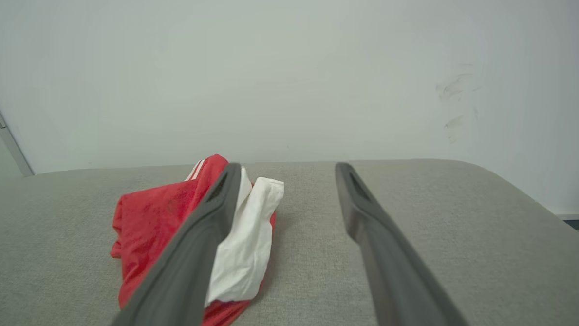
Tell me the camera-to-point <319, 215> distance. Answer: 33.5 cm
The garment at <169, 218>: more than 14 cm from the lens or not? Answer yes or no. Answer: Yes
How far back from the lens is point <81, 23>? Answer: 59.7 cm
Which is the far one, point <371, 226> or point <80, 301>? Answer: Point <80, 301>
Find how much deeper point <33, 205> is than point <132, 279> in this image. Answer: 19.6 cm
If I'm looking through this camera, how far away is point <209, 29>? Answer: 58.2 cm
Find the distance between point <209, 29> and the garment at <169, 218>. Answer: 52.7 cm
